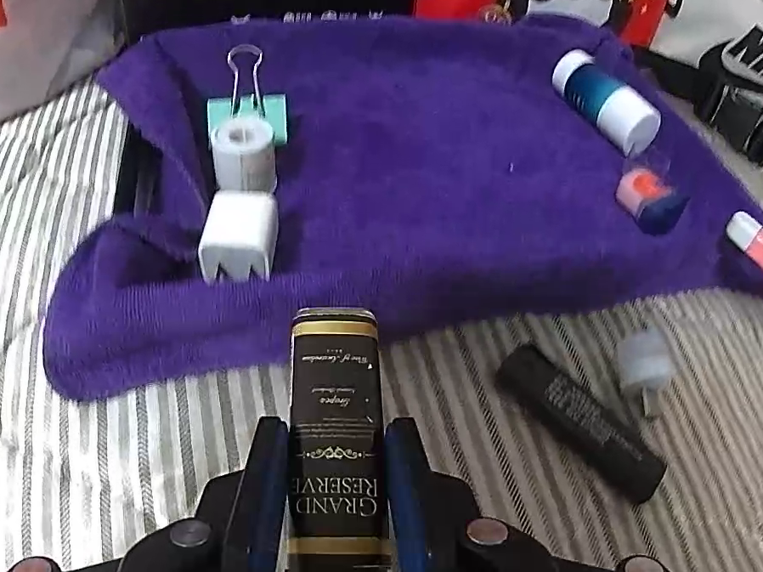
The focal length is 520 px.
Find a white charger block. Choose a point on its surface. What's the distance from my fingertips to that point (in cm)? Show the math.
Where the fingertips would meet: pixel (334, 436), depth ≈ 13.1 cm
White charger block: pixel (237, 245), depth ≈ 19.0 cm
Ahead = object depth - fingertip depth = 19.0 - 13.1 = 5.9 cm
Right of the fingertips ≈ -3.6 cm
Down from the fingertips ≈ -5.5 cm
Total distance = √(ahead² + right² + down²) = √(5.9² + (-3.6)² + (-5.5)²) = 8.8 cm
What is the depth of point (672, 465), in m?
0.174
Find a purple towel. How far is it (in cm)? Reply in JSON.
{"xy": [444, 191], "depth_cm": 25.1}
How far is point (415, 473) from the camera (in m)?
0.097
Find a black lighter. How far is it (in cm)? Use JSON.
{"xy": [336, 479], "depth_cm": 11.3}
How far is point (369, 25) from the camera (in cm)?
29.9
